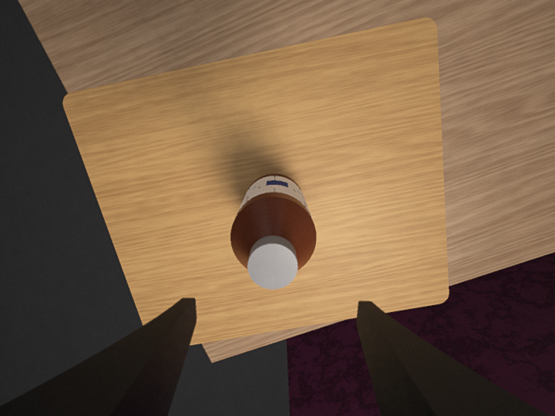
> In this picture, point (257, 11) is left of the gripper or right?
left
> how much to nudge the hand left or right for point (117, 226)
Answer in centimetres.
left 17.8cm
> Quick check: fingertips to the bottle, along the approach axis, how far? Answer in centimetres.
8.4cm
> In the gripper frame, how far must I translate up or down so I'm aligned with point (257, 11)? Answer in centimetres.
up 16.6cm
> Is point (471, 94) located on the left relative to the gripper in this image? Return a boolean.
false
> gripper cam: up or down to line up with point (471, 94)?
up
